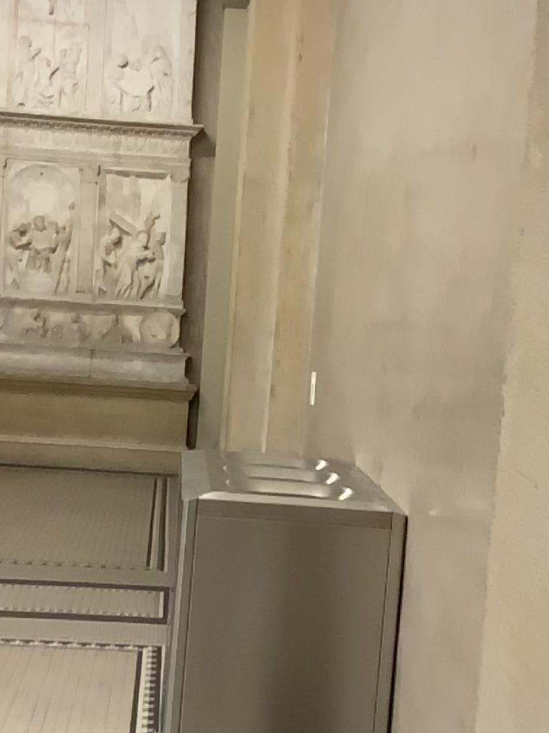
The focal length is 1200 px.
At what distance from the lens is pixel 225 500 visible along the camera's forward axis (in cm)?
303

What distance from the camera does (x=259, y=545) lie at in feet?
9.96

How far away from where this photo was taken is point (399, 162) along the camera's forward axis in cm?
357

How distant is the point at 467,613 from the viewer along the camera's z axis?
7.88 ft

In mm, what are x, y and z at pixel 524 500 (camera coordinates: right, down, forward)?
(314, 169, 1510)

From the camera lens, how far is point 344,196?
4559 mm

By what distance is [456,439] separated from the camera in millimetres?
2608

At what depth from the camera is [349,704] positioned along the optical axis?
307 centimetres

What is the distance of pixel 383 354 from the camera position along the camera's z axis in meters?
3.81

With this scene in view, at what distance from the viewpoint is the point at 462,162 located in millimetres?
2759
